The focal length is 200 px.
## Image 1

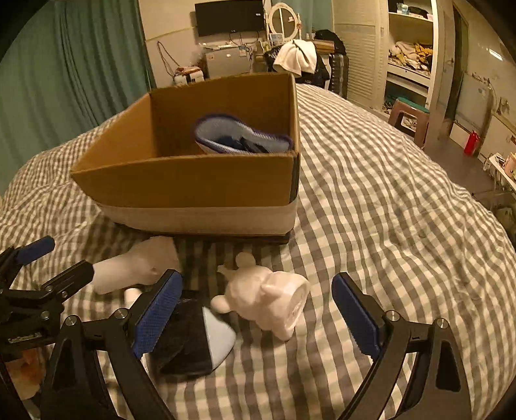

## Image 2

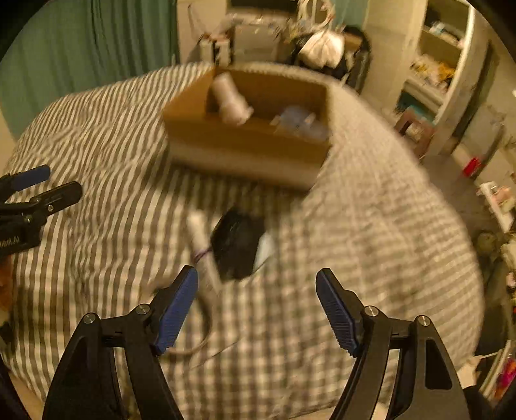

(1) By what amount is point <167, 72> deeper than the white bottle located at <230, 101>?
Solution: 5.3 in
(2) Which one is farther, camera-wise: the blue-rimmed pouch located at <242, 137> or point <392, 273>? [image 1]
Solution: Point <392, 273>
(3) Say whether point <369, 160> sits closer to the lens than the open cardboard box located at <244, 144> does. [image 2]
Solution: No
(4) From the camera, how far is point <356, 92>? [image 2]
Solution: 83.8 in
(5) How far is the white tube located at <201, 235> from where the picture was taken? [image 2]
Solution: 9.0 in
